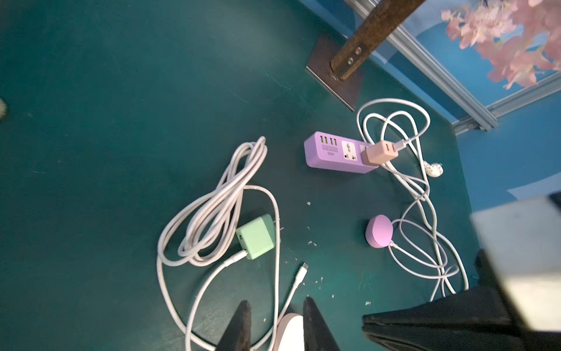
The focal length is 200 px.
From the jaws, how far left or right is the purple power strip?
Options: left: 3.8 inches | right: 3.8 inches
right: 3.8 inches
From the jaws, how far left or right is the green charger?
Options: left: 1.0 inches | right: 1.0 inches
left: 1.0 inches
How far should I advance the hand so its fingertips are level with the purple power strip?
Options: 10.1 inches | 5.3 inches
10.1 inches
How far is the green charger from me, looking through this camera?
Options: 6.4 inches | 13.7 inches | 9.4 inches | 4.4 inches
9.4 inches
